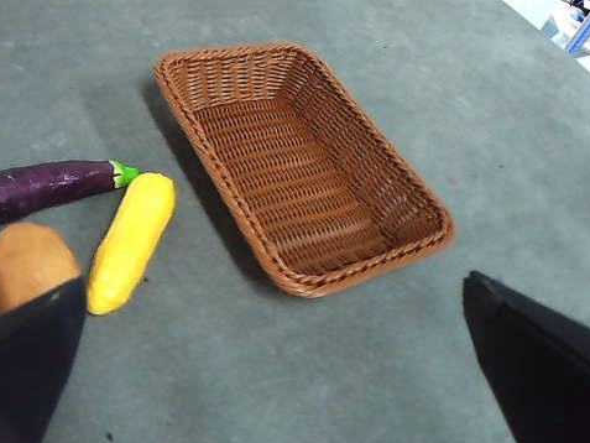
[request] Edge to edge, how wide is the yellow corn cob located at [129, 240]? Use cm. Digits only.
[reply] 4.0
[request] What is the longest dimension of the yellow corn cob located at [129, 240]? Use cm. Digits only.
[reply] 12.8
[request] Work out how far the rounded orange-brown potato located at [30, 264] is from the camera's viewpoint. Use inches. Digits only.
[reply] 14.6
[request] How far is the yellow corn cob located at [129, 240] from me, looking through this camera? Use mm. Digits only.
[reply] 430
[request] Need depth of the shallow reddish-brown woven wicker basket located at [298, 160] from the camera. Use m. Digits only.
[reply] 0.588
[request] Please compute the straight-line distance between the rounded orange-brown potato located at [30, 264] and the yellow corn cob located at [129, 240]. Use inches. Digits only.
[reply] 3.0
